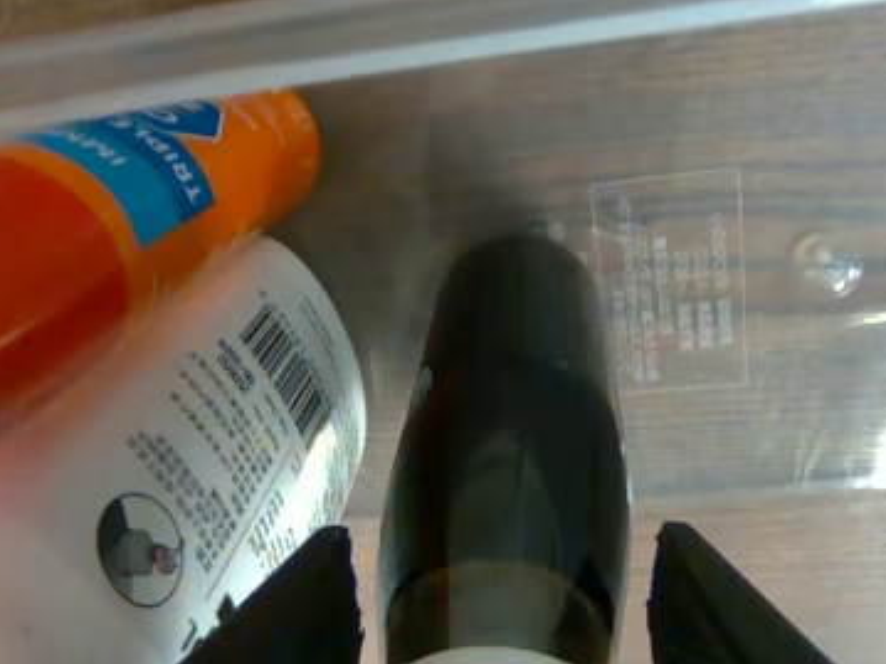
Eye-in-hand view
For alignment with the white bottle seen at (23, 605), is a rightward move of the end effector required? nope
Find the offset of the dark bottle seen at (504, 524) from the fingertip point, expressed in the gripper frame. right: 0.000 m, then up: 0.018 m, then back: 0.013 m
